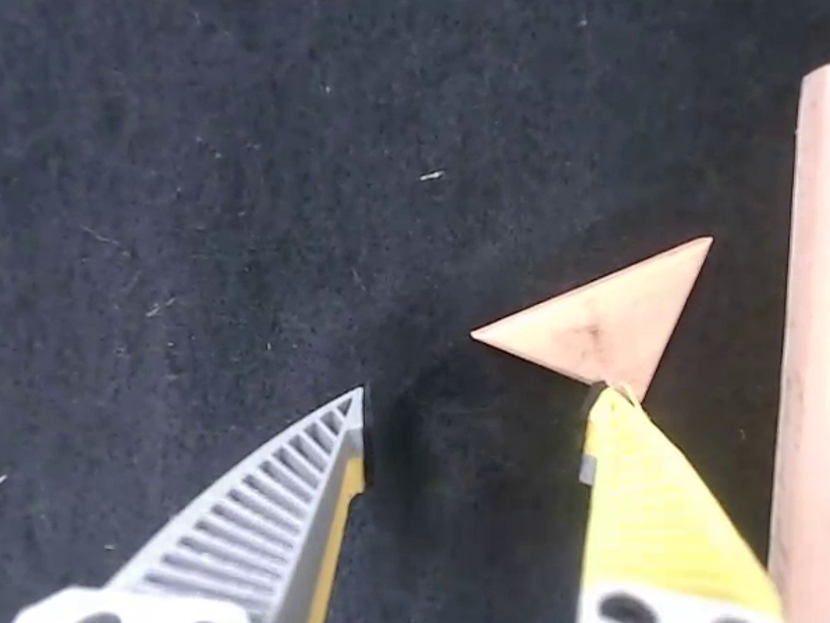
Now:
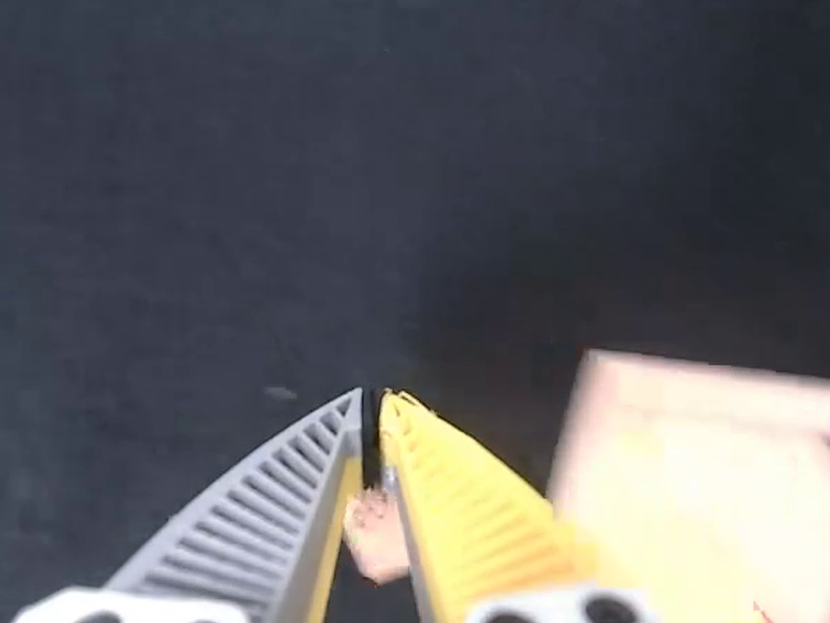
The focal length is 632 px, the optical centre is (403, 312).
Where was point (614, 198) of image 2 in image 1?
out of view
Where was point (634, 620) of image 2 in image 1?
on the gripper
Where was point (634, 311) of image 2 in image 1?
[823, 20]
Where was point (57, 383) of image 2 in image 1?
[197, 179]
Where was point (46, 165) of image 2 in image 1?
out of view
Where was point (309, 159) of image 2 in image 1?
out of view
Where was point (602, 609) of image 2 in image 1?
on the gripper
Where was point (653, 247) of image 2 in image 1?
out of view
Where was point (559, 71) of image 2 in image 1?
out of view
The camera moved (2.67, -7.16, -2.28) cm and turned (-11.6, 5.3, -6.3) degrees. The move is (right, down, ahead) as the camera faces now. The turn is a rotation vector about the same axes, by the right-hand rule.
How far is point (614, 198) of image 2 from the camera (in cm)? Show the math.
Same point in image 1: out of view, so can't triangulate
Depth ≈ 13.3 cm
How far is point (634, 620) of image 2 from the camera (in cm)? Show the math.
Same point in image 1: it moves with the camera, so can't triangulate
Depth ≈ 7.2 cm
